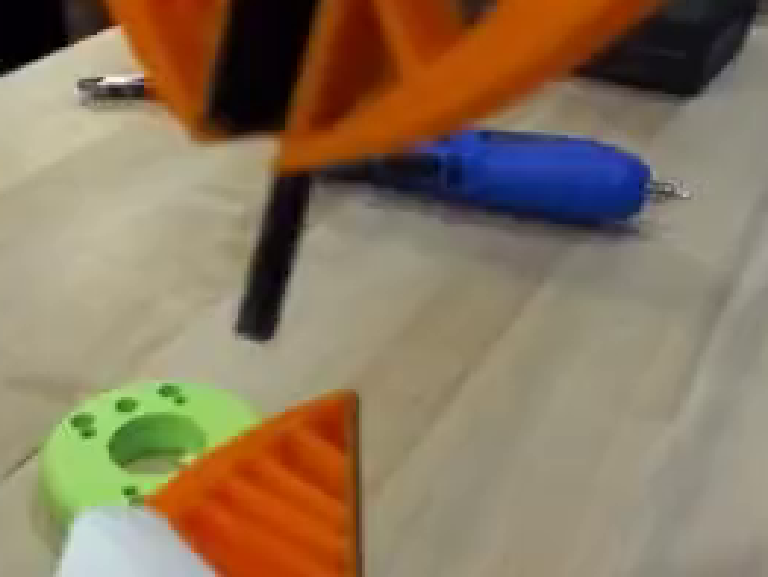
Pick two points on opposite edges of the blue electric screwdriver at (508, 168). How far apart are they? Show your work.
Physical span ≈ 4.2 cm
Opposite edges: (502, 210), (513, 135)
Span in the image = √((513 − 502)² + (210 − 135)²) = 76 px
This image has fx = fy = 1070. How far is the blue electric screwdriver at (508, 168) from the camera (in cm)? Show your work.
Depth = focal length × physical span / span in the image = 1070 × 4.2 / 76 = 59.1 cm
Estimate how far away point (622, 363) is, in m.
0.504
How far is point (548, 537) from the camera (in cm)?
40.9
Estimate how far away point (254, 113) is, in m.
0.100
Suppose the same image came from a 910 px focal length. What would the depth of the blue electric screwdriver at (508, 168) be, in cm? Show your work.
Depth = focal length × physical span / span in the image = 910 × 4.2 / 76 = 50.3 cm
